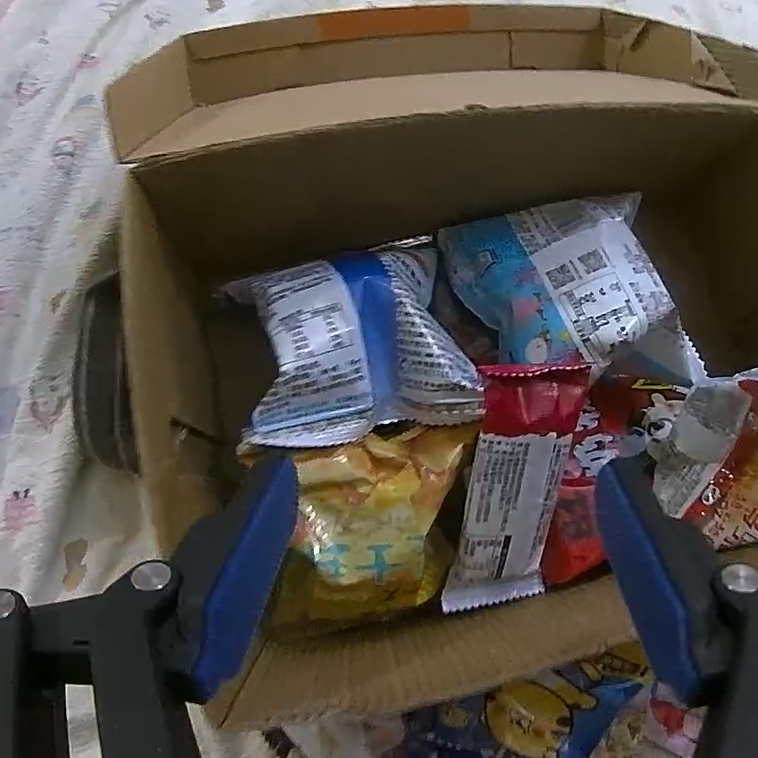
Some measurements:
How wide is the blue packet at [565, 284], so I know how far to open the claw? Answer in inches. 3.1 in
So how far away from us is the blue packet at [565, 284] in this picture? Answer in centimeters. 21.7 cm
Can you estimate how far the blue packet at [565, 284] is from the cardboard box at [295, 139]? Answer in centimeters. 11.5 cm
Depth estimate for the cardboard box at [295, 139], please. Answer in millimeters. 179 mm
